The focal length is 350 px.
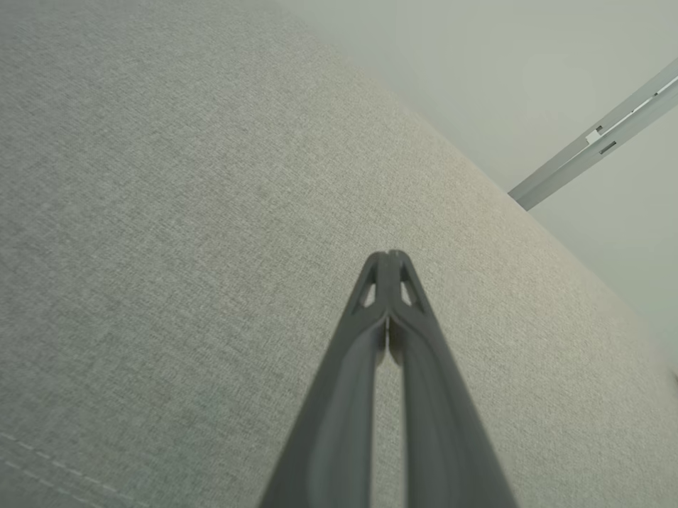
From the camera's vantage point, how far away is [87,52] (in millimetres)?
209

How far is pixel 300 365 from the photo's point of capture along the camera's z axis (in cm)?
17.7

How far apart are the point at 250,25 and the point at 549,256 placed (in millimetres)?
420

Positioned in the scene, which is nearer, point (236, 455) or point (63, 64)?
point (236, 455)

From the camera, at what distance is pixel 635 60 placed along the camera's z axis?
0.546 m

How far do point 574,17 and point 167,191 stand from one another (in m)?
0.724

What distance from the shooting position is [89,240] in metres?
0.159

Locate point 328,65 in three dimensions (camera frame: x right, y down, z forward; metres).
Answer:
(-0.011, -0.203, 0.367)

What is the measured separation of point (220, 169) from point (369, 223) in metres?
0.104

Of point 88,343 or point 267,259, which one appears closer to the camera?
point 88,343

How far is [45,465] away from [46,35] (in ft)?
0.739

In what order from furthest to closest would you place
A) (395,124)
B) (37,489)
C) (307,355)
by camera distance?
(395,124), (307,355), (37,489)

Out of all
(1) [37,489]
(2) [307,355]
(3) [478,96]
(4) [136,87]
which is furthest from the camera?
(3) [478,96]

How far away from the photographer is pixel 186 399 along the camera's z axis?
152 millimetres

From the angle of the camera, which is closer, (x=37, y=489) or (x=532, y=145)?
(x=37, y=489)

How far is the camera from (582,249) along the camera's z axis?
804 mm

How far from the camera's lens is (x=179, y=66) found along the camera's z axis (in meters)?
0.241

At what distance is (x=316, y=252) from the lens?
0.213 meters

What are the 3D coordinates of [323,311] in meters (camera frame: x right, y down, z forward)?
(-0.008, 0.032, 0.196)

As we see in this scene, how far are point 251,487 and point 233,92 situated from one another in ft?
0.794

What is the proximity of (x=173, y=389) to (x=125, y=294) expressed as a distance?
0.150ft

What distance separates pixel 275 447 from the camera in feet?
0.521

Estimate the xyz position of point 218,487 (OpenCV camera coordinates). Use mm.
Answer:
(-49, 95, 146)
